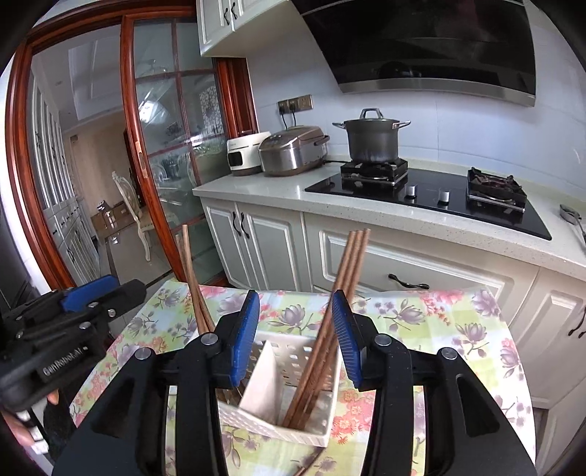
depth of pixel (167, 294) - 51.4 cm
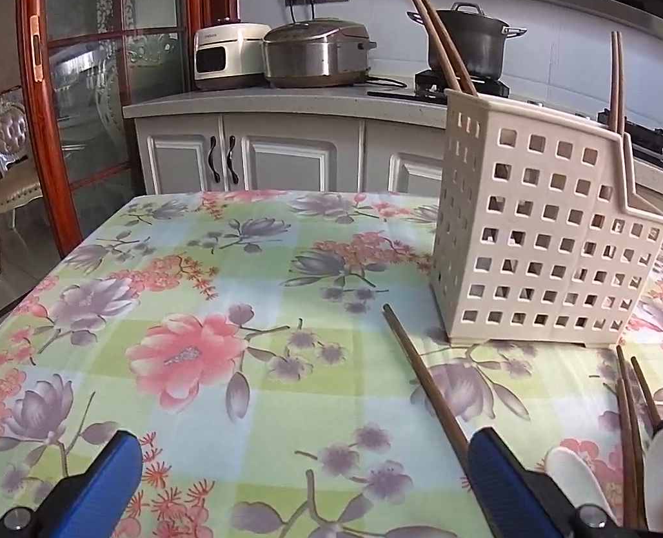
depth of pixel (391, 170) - 80.5 cm
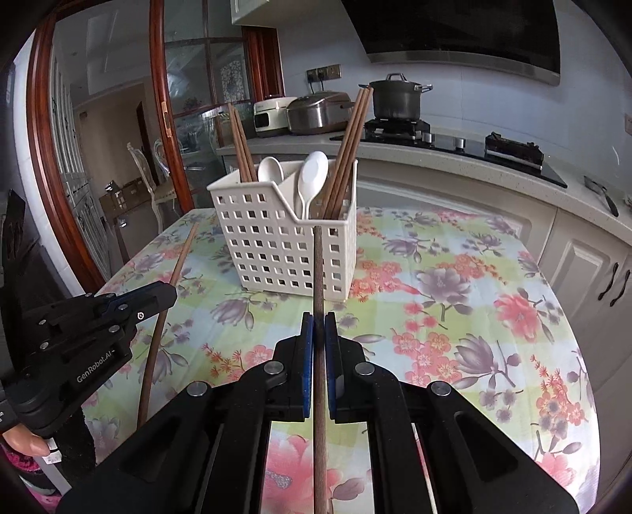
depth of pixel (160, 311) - 14.9 cm
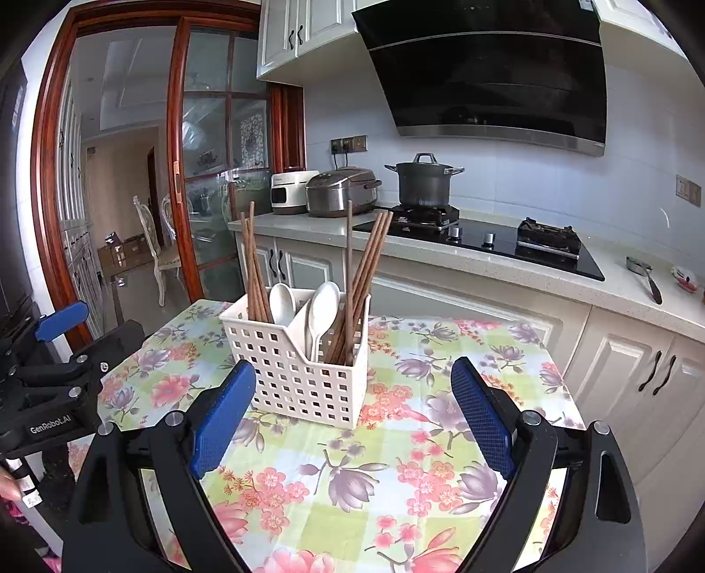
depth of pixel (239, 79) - 117.2 cm
